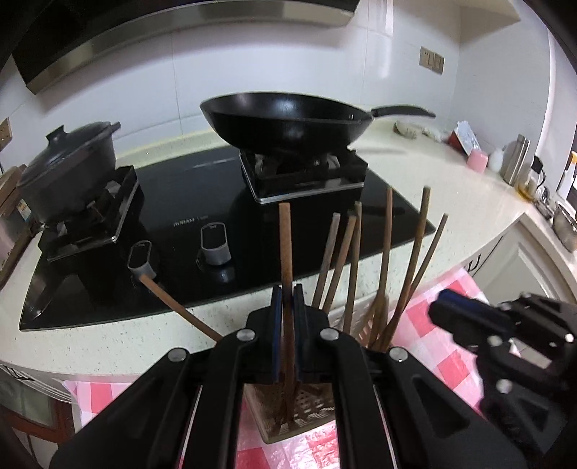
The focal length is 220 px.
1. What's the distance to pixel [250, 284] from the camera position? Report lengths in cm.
~25.4 centimeters.
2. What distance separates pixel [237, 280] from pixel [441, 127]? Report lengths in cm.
~120.6 centimeters.
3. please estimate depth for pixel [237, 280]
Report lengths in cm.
~25.7 centimeters.
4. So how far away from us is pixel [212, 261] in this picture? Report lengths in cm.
~25.5 centimeters.
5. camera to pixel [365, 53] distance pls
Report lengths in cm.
~52.8 centimeters.
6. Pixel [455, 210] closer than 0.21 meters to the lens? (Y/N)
N.
